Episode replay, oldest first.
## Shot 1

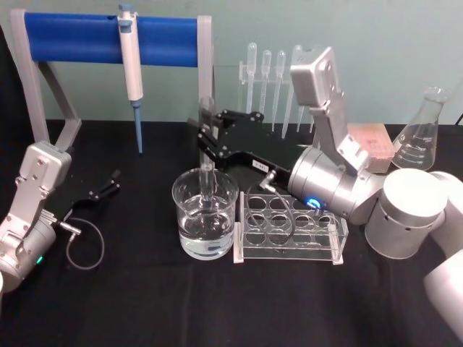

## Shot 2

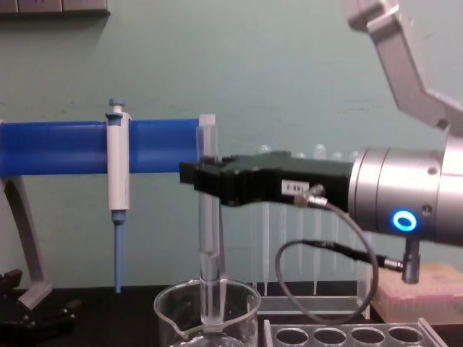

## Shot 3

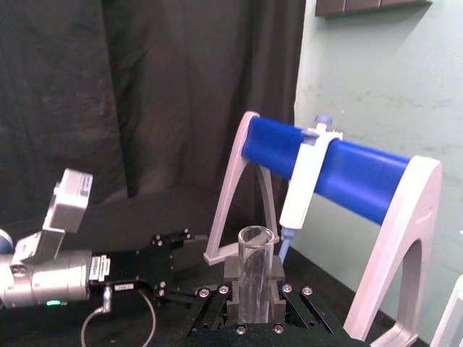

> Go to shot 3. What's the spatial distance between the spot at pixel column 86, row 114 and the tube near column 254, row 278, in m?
0.630 metres
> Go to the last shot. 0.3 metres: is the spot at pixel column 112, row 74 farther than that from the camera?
yes
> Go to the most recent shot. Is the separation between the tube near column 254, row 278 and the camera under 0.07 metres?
no
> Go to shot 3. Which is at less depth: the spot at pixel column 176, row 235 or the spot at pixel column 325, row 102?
the spot at pixel column 176, row 235
